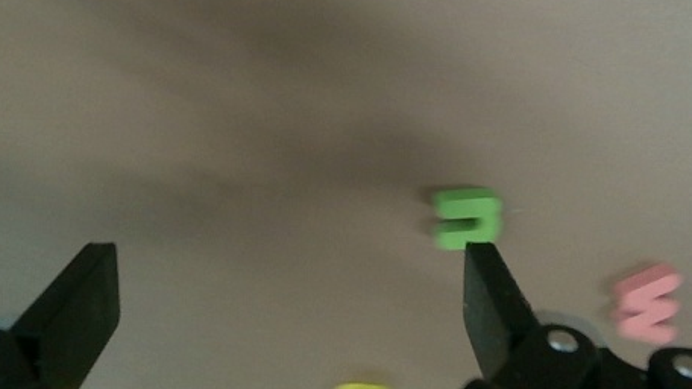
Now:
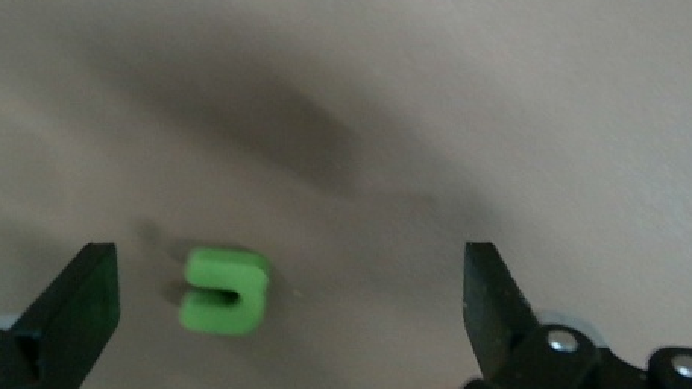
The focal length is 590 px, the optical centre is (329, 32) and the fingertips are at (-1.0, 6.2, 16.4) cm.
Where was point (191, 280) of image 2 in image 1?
[443, 215]
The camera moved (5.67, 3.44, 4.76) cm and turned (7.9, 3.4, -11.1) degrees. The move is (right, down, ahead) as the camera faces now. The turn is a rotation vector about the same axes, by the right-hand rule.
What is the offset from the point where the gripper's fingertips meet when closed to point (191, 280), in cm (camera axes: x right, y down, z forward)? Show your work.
Same point in image 1: (443, 215)
Lens distortion: small
Corrected for the turn = (443, 215) rotated by (-7.9, -3.4, 11.1) degrees = (366, 323)
Shift in x = 366 - 191 = 175 px
Pixels from centre = 366 - 329 = 37 px
Depth = (focal length * move right - pixels from centre * move ahead) / shift = (590 * 5.67 - 37 * 4.76) / 175 = (3345.3 - 176.12) / 175 = 3169.18 / 175 = 18.1 cm
Right of the camera = (x - centre x) * depth / focal length = (191 - 329) * 18.1 / 590 = -4.2 cm
Down from the camera = (y - centre y) * depth / focal length = (280 - 32) * 18.1 / 590 = 7.6 cm
Offset = (right, down, depth) - fingertips = (-4.2, 7.6, 18.1) - (-1.0, 6.2, 16.4) = (-3.2, 1.4, 1.7) cm
If I closed now, would that point be between the fingertips? no
